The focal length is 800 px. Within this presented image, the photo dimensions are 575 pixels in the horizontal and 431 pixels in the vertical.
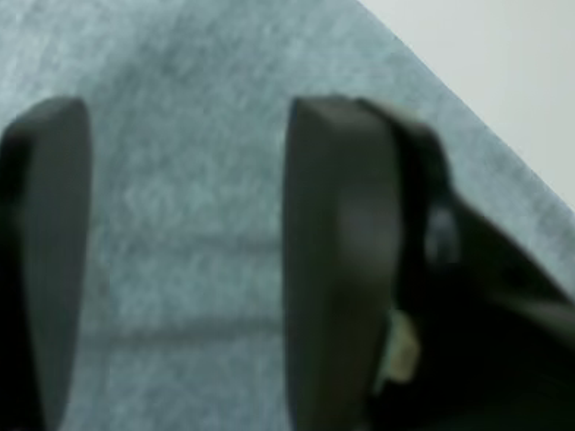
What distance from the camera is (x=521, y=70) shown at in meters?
0.372

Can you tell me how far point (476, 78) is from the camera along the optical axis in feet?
1.153

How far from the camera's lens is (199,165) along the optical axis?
10.35 inches

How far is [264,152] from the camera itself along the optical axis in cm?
27.8

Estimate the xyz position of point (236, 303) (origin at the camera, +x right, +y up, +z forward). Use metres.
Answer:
(-0.018, -0.030, 0.273)

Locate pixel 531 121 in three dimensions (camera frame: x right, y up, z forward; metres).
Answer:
(0.112, 0.044, 0.377)

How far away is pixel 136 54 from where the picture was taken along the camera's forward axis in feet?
0.822

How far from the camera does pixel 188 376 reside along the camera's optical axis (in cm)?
26.5

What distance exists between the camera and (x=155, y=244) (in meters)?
0.254

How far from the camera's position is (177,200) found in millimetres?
258

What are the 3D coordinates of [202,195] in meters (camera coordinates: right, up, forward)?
(-0.029, 0.007, 0.264)

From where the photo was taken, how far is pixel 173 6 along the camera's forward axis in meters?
0.258
